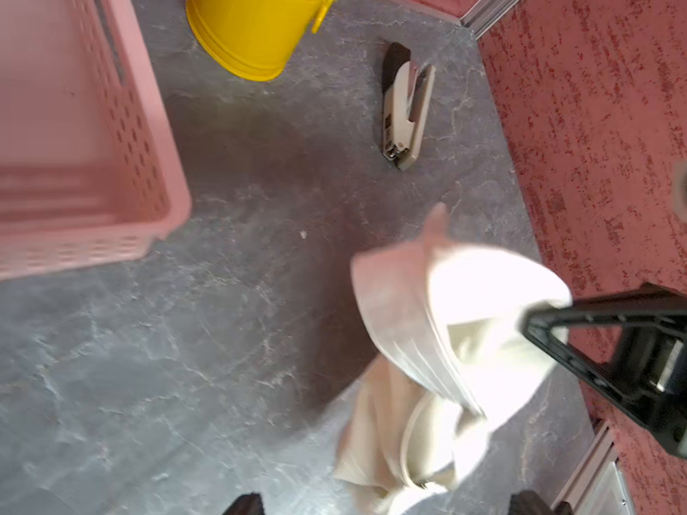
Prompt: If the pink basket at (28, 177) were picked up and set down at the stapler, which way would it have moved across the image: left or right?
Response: right

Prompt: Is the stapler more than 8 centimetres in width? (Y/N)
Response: N

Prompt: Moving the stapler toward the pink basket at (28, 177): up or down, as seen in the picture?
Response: down

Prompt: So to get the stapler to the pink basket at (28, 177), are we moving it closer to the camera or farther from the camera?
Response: closer

